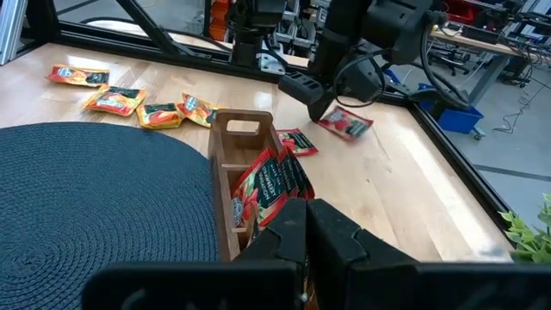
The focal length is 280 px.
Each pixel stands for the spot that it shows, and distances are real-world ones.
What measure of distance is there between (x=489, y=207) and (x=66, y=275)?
1.606ft

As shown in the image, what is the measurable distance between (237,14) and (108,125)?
0.964 ft

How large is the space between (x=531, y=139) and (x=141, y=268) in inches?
143.74

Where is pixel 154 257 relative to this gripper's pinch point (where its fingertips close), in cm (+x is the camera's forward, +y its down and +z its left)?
(12.9, 6.9, 11.7)

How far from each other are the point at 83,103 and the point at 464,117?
109.49 inches

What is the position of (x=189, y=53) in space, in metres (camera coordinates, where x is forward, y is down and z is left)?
(0.528, -0.196, 0.168)

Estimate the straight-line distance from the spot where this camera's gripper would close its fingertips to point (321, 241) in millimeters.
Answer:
32

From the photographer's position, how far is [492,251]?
32.6 centimetres

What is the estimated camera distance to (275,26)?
0.51 metres

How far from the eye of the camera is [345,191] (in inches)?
14.06

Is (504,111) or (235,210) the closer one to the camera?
(235,210)

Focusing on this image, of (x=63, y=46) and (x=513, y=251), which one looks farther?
(x=63, y=46)

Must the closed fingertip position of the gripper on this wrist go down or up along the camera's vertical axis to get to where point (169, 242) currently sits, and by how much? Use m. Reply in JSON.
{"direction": "down", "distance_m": 0.060}

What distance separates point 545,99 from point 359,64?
4902 mm

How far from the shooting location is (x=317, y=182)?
359 mm

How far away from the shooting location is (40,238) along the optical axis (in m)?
0.23

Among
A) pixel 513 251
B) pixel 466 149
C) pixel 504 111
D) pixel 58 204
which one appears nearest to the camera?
pixel 513 251

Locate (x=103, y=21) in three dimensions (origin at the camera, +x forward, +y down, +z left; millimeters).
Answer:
(589, -291, 375)

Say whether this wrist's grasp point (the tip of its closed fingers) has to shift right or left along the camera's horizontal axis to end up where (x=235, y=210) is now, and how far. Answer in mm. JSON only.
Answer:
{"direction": "left", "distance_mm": 48}

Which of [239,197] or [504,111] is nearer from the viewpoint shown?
[239,197]

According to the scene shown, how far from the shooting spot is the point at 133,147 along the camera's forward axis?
1.103 ft

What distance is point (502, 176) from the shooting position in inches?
79.81

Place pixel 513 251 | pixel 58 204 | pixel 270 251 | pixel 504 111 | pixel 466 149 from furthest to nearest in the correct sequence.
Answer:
pixel 504 111 → pixel 466 149 → pixel 58 204 → pixel 513 251 → pixel 270 251

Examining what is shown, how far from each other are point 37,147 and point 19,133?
0.122 feet

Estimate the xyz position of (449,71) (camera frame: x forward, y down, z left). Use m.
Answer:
(3.423, -1.054, -2.154)

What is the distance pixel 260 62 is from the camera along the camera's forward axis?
21.91 inches

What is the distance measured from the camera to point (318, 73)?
41.2 cm
